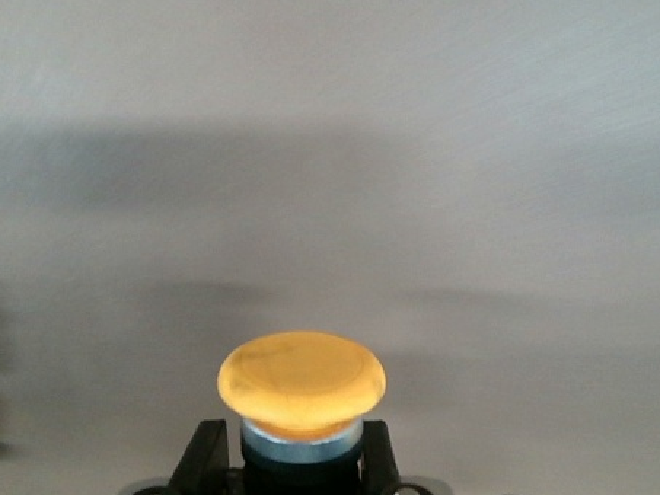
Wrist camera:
need width of the yellow-capped button at (302, 383)
Report lengths in centimeters. Roughly is fine. Digits only.
4
what is distance of the yellow-capped button at (302, 383) to the camera
Report lengths in centimeters. Roughly is fine. Digits only.
13
